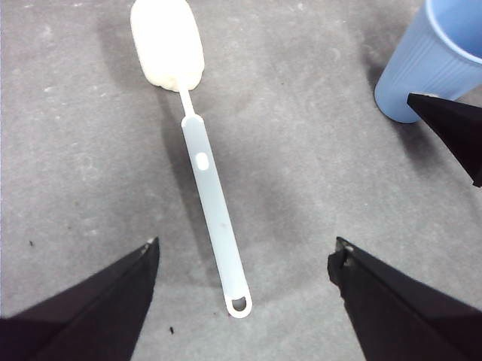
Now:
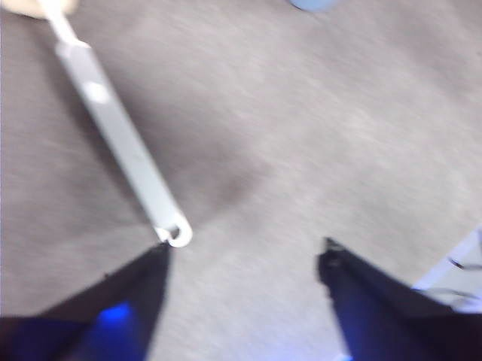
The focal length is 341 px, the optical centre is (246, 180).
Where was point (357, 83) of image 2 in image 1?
[435, 196]
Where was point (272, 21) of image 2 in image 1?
[362, 125]
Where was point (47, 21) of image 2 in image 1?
[173, 93]
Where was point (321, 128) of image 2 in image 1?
[394, 233]
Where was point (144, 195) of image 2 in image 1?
[219, 260]
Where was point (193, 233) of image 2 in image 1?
[252, 306]
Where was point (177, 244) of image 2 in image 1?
[237, 315]
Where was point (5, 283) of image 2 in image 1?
hidden
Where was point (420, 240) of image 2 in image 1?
out of view
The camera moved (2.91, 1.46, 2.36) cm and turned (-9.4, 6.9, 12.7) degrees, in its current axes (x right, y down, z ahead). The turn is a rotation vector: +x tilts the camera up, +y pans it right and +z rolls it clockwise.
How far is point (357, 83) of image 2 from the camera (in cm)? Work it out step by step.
Match in image 1: (435, 196)
Lens distortion: small
Corrected for the turn = (435, 196) rotated by (9.4, -6.9, -12.7) degrees = (380, 105)
Parallax in x = 380 - 357 = 23 px
Pixels from centre = 380 - 246 = 134 px
Depth = (focal length * move right - pixels from centre * move ahead) / parallax = (341 * 2.91 - 134 * 2.36) / 23 = (992.31 - 316.24) / 23 = 676.07 / 23 = 29.4 cm
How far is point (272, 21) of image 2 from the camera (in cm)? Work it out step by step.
Match in image 1: (362, 125)
Lens distortion: small
Corrected for the turn = (362, 125) rotated by (9.4, -6.9, -12.7) degrees = (301, 48)
Parallax in x = 301 - 272 = 29 px
Pixels from centre = 301 - 246 = 55 px
Depth = (focal length * move right - pixels from centre * move ahead) / parallax = (341 * 2.91 - 55 * 2.36) / 29 = (992.31 - 129.8) / 29 = 862.51 / 29 = 29.7 cm
